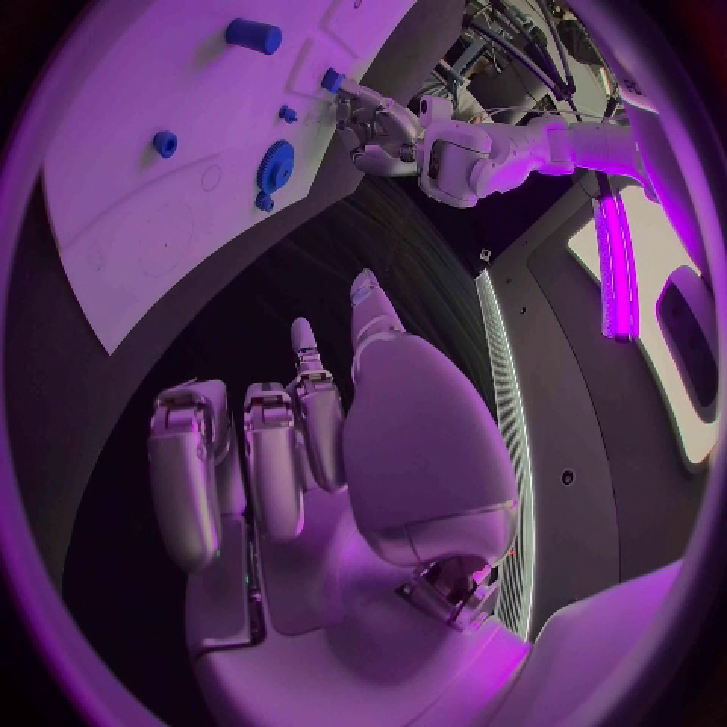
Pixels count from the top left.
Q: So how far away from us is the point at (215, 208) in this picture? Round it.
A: ~0.17 meters
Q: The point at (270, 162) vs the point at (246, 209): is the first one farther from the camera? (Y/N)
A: N
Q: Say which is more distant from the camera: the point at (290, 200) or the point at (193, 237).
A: The point at (290, 200)
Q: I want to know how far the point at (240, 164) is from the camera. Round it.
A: ~0.16 meters
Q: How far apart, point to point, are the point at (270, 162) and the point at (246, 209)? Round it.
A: ~0.06 meters
